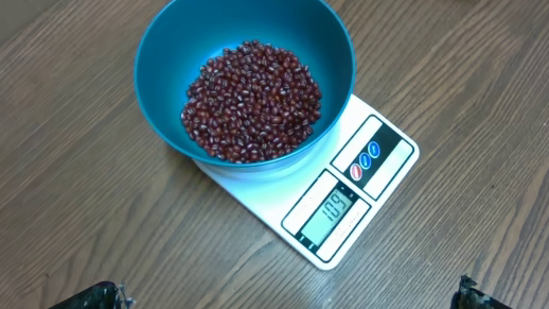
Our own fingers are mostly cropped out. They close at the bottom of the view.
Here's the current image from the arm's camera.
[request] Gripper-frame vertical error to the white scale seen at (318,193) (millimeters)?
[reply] 76 millimeters down
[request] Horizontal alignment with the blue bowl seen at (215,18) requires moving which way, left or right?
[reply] Left
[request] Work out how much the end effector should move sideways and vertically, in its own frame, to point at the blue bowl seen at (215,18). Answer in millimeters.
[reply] 67 millimeters to the left, 67 millimeters up
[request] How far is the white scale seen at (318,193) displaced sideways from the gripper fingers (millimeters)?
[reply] 25 millimeters to the right
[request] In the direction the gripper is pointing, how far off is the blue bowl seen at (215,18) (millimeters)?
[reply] 267 millimeters
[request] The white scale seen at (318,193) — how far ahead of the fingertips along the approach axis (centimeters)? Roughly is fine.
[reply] 21 centimeters
